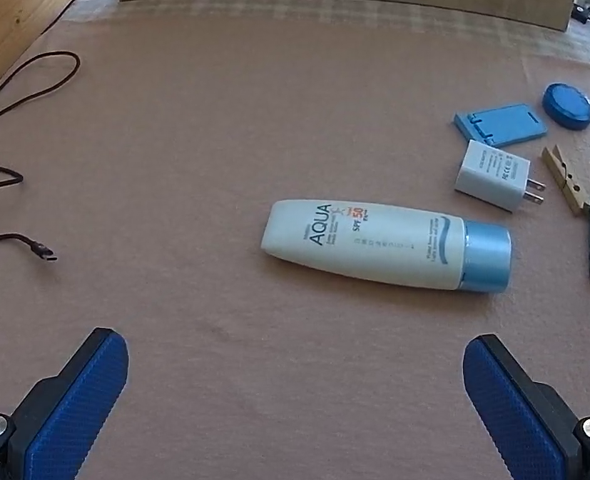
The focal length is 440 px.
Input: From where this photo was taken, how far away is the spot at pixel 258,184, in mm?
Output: Depth: 293 mm.
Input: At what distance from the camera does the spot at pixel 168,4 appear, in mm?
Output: Around 445 mm.
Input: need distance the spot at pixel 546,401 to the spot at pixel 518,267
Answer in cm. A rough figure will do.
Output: approx 19 cm
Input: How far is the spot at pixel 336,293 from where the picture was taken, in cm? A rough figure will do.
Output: Around 25 cm.
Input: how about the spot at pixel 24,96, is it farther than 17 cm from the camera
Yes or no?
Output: yes
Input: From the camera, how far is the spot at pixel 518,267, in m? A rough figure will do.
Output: It's about 0.25 m away.
